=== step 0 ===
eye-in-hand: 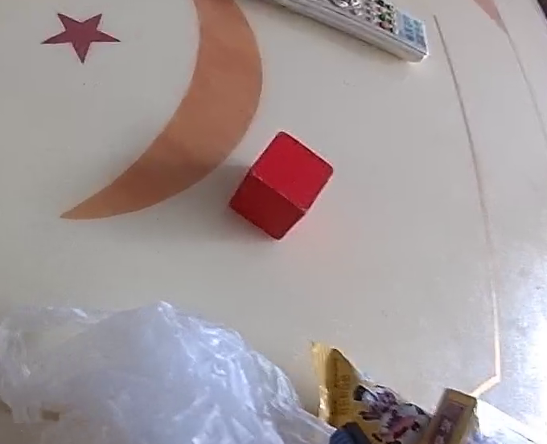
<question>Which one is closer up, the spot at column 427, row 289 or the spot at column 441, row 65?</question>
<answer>spot at column 427, row 289</answer>
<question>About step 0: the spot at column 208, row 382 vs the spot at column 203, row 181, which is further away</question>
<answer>spot at column 203, row 181</answer>
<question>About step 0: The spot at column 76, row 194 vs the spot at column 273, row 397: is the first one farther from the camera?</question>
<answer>Yes</answer>
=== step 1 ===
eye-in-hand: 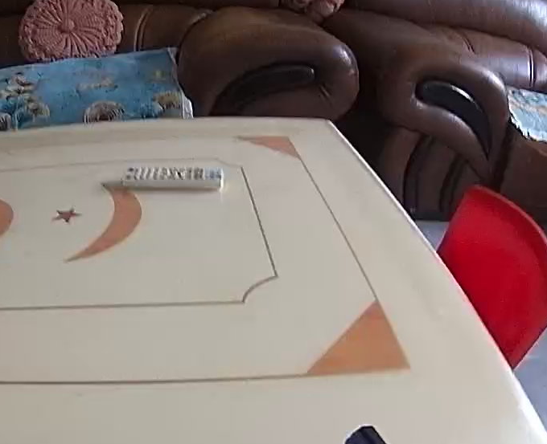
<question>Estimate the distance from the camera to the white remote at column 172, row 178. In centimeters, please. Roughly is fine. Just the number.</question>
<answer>67</answer>
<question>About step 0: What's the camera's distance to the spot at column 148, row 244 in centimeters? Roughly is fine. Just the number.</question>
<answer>20</answer>
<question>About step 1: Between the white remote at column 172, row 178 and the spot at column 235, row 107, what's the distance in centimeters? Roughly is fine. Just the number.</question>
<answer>72</answer>
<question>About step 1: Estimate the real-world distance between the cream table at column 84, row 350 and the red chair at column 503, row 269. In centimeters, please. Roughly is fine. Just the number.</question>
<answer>57</answer>
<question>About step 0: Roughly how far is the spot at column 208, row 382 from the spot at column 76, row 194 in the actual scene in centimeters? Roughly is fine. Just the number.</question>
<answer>11</answer>
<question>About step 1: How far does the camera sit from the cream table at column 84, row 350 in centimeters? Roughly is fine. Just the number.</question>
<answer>40</answer>
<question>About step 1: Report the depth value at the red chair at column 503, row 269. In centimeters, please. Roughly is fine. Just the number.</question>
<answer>67</answer>
